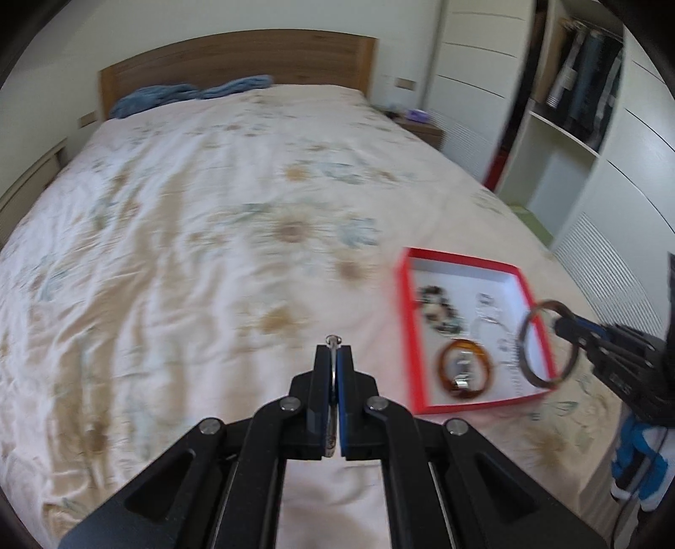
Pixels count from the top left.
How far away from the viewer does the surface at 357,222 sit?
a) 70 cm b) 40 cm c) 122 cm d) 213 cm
b) 40 cm
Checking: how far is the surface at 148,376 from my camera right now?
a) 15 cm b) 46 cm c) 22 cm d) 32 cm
c) 22 cm
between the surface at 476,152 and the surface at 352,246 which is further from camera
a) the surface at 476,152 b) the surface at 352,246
a) the surface at 476,152
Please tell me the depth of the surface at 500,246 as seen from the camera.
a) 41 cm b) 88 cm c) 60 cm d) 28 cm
a) 41 cm
